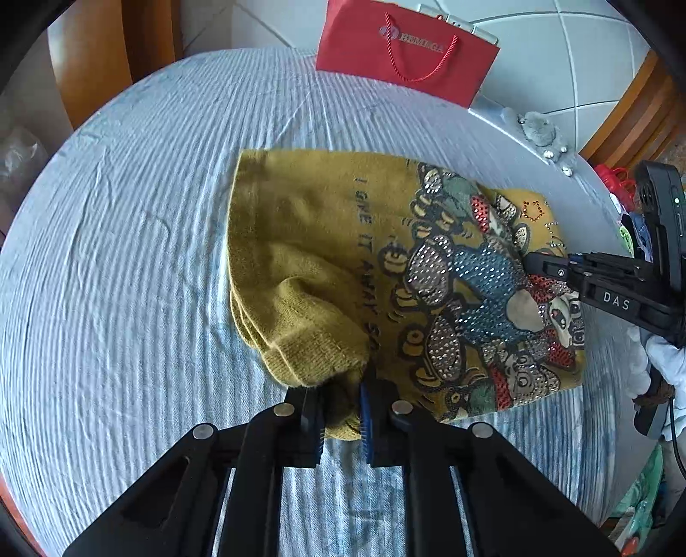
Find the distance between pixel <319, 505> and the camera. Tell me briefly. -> From where the picture was taken, pixel <319, 505> is about 4.8 inches away.
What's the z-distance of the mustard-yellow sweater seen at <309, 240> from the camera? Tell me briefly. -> Looking through the camera, the mustard-yellow sweater seen at <309, 240> is about 5.9 inches away.
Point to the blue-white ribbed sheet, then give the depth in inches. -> <129, 257>, 6.2 inches
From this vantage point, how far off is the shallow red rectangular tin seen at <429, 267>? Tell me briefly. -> The camera can't see the shallow red rectangular tin from here.
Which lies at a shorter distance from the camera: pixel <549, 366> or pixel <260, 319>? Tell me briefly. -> Checking pixel <549, 366> against pixel <260, 319>, the one with less depth is pixel <260, 319>.
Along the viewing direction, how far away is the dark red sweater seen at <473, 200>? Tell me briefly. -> I'd need a view that shows the dark red sweater, and this one doesn't.
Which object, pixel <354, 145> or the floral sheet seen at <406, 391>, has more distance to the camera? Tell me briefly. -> There isn't a floral sheet in this view.
